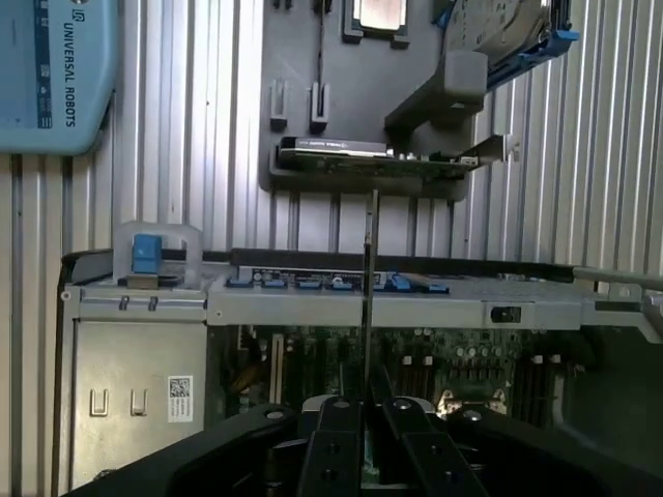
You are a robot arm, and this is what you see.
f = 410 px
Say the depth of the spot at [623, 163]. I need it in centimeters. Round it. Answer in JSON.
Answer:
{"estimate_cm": 45}
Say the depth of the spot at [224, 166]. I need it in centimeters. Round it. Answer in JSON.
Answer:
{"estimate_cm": 38}
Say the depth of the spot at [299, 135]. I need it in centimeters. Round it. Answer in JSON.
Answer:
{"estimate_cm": 38}
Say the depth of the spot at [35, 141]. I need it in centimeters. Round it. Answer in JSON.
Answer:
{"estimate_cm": 31}
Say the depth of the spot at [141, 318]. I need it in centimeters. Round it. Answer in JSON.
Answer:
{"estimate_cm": 21}
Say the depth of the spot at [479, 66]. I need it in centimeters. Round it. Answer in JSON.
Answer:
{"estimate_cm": 26}
